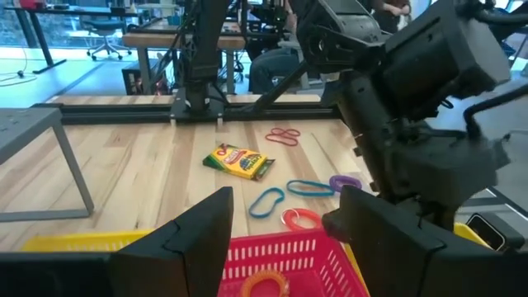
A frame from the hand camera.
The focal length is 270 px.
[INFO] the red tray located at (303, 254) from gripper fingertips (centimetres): 21.0
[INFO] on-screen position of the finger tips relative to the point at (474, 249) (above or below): above
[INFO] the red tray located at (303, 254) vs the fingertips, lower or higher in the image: lower
